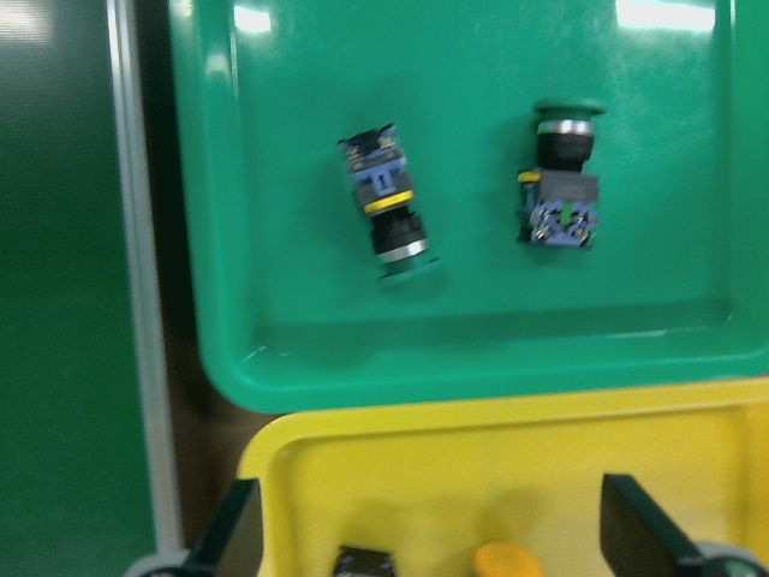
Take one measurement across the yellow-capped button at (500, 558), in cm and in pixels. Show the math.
Physical span ≈ 3.6 cm
Edge pixels: (474, 558), (536, 558)
Apparent span = 536 − 474 = 62 px
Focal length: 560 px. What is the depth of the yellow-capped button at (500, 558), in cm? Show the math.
Distance = focal length × physical span / apparent span = 560 × 3.6 / 62 = 32.5 cm
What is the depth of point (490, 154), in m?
0.31
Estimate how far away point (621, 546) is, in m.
0.13
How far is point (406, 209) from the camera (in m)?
0.28
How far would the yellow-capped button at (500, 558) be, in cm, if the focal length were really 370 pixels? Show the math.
Distance = focal length × physical span / apparent span = 370 × 3.6 / 62 = 21.5 cm
